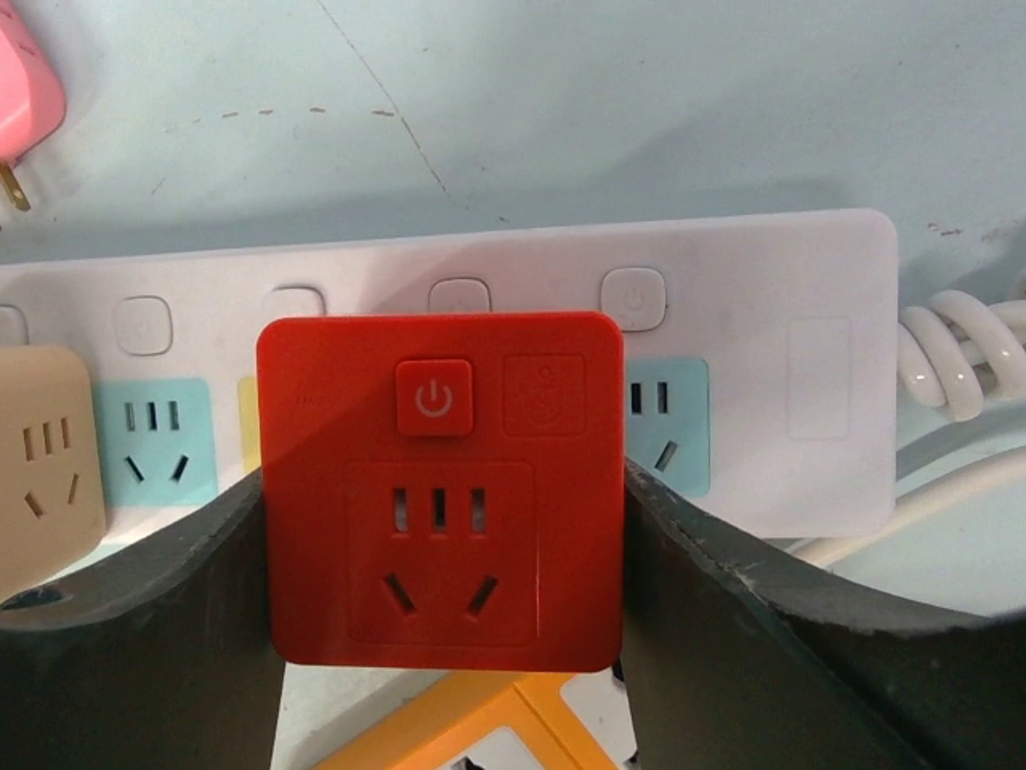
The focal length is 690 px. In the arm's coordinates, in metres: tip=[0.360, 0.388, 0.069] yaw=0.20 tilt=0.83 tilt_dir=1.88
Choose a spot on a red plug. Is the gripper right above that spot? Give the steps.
Red plug: pixel (440, 417)
Where the gripper would land: (450, 467)
Offset right in the picture ≈ 0.003 m
Offset up in the picture ≈ 0.015 m
Picture right, in the arm's axes = (cos(yaw), sin(yaw)) = (cos(0.20), sin(0.20)) = (0.980, 0.199)
Picture up, in the arm's axes = (-sin(yaw), cos(yaw)) = (-0.199, 0.980)
Move = offset right × picture right + offset up × picture up = 0.003 × (0.980, 0.199) + 0.015 × (-0.199, 0.980) = (0.000, 0.015) m
New position = tip + move = (0.360, 0.388) + (0.000, 0.015) = (0.360, 0.403) m
Distance to move = √(0.000² + 0.015²) = 0.015 m
Lined up (within 0.02 m)? 0.015 < 0.02, so yes
